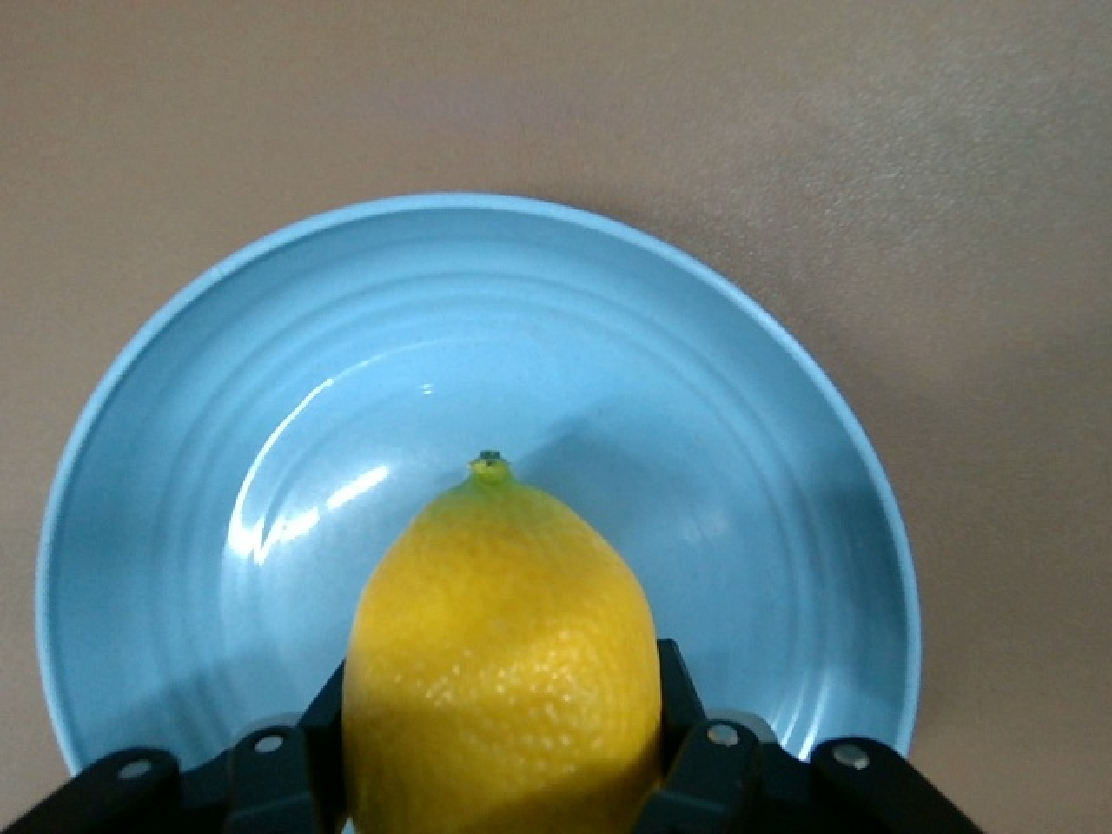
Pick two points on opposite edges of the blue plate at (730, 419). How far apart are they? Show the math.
Real size ≈ 18.0 cm
Opposite edges: (53, 487), (883, 470)
Apparent size = √((883 - 53)² + (487 - 470)²) = 830 px
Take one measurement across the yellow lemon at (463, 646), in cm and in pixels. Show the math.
Real size ≈ 5.7 cm
Opposite edges: (350, 646), (655, 646)
Apparent size = 655 - 350 = 305 px
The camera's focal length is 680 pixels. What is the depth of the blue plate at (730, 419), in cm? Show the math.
Depth = focal length × real size / apparent size = 680 × 18.0 / 830 = 14.7 cm
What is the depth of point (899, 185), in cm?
15.4
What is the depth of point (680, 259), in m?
0.145
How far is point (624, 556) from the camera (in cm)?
16.5
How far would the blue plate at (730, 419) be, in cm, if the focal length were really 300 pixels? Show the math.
Depth = focal length × real size / apparent size = 300 × 18.0 / 830 = 6.5 cm
